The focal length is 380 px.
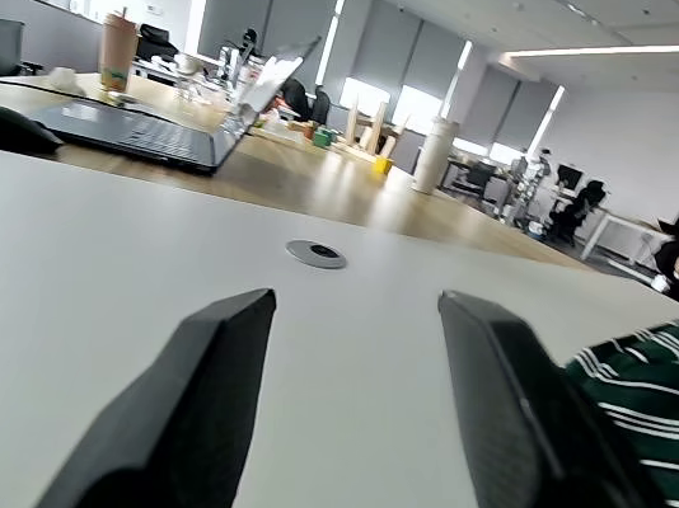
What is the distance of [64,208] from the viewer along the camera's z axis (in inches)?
11.22

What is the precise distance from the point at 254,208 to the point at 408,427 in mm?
301

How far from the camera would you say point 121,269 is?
237 millimetres

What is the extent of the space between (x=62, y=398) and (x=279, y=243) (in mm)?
224

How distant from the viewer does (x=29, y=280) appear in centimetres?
20.3

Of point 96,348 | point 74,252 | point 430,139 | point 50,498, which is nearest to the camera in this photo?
point 50,498

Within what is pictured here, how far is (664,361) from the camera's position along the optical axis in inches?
10.16

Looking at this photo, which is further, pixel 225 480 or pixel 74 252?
pixel 74 252

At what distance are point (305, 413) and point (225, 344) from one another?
11.8 cm

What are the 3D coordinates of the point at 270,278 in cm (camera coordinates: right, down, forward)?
(-5.1, 1.9, 28.4)

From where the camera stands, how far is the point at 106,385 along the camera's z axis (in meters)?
0.157

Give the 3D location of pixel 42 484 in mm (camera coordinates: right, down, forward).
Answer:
(-90, 70, 116)

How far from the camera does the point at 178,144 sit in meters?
0.579

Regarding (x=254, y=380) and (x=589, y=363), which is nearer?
(x=254, y=380)

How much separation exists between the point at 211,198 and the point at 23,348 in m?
0.263

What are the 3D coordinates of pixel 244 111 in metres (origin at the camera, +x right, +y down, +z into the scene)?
(-0.161, -0.243, 0.662)

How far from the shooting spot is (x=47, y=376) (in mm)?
152

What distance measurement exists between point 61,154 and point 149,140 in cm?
13.1

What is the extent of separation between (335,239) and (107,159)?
11.27 inches

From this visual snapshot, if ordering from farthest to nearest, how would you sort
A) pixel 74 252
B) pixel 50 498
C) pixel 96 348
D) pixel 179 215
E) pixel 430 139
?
pixel 430 139
pixel 179 215
pixel 74 252
pixel 96 348
pixel 50 498

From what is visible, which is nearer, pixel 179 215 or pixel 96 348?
pixel 96 348

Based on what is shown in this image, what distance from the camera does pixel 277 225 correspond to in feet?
1.304

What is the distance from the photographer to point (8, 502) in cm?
10.9
